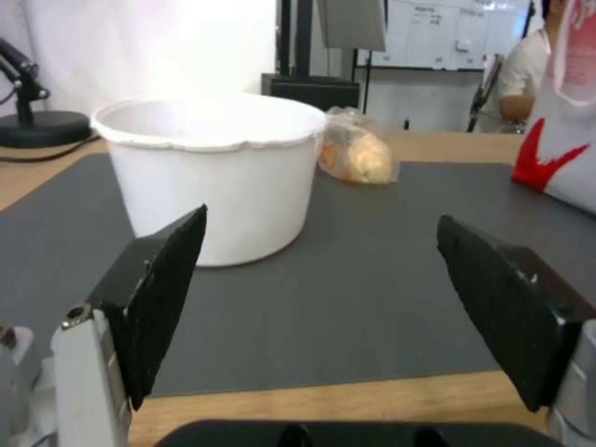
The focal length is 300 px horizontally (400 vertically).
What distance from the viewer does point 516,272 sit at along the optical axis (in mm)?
83

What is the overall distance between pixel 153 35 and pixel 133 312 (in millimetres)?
757

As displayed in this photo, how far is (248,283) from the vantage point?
0.26 metres

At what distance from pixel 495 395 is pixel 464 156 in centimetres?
53.7

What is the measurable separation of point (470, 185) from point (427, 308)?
1.025 ft

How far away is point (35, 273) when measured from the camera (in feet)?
0.83

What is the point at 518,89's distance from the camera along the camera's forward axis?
1893 millimetres

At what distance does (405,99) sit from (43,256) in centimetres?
324.5

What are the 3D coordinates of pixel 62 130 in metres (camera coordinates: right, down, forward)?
(-0.422, -0.128, 0.534)

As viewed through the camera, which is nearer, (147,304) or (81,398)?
(81,398)

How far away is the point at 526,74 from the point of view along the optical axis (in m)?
1.88

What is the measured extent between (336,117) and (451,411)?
338mm

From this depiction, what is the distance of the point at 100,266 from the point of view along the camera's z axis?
0.27 meters

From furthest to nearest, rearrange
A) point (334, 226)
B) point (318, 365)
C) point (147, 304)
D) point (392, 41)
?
point (392, 41) → point (334, 226) → point (318, 365) → point (147, 304)

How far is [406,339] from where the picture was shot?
0.22m

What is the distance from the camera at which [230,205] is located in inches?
9.76

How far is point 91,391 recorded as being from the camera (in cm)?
6.1

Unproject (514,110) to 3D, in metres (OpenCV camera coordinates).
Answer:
(1.326, -0.532, 1.826)

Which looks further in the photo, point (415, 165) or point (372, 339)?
point (415, 165)

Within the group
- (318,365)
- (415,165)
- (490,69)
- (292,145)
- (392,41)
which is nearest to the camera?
(318,365)

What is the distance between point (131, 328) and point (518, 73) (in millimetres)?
2422

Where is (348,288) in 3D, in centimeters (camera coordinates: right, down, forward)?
(4.5, 4.2, 26.6)
